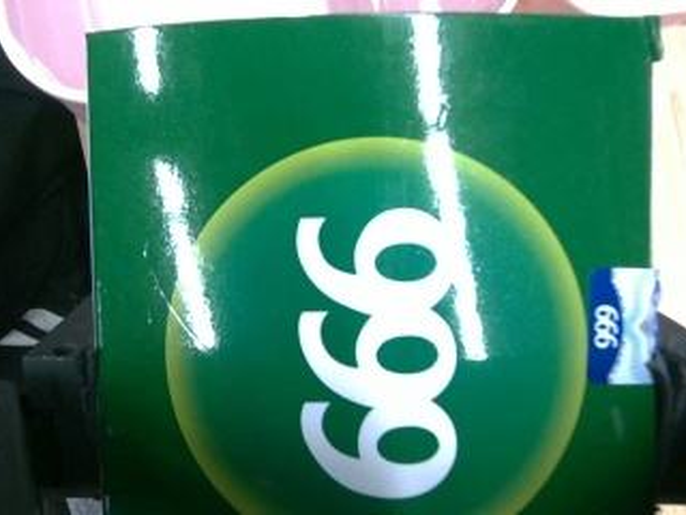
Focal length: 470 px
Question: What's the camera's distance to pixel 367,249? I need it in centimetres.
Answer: roughly 6.4 centimetres

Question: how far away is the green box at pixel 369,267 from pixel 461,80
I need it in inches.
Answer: roughly 1.1 inches

